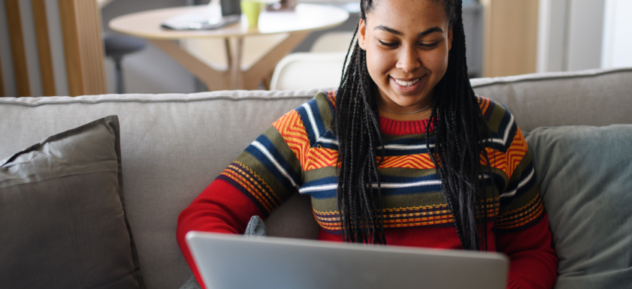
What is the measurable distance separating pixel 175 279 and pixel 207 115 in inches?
13.5

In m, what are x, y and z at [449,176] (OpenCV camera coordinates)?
(0.24, 0.06, 0.95)

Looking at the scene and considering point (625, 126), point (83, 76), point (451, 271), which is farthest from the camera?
point (83, 76)

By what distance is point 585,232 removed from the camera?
102 centimetres

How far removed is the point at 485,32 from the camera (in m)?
3.73

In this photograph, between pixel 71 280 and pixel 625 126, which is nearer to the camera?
pixel 71 280

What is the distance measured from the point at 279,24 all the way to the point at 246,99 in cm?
144

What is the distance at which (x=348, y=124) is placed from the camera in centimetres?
102

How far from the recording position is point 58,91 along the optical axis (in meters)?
1.99

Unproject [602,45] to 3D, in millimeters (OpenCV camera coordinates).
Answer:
(1680, -582, 3106)

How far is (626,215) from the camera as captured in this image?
0.99m

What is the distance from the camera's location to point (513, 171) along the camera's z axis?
1.01 meters

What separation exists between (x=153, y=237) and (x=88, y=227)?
0.18 meters

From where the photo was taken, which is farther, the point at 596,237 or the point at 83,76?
the point at 83,76

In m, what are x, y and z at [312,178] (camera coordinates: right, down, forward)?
(-0.01, 0.06, 1.01)

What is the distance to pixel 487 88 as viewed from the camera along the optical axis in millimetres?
1267

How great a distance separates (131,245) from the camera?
1061mm

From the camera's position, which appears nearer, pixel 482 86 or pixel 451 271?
pixel 451 271

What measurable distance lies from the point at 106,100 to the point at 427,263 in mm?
893

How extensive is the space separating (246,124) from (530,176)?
0.59 meters

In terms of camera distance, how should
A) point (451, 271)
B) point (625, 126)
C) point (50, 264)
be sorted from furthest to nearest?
point (625, 126) → point (50, 264) → point (451, 271)

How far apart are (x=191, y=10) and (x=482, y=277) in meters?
2.71

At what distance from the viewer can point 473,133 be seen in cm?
98
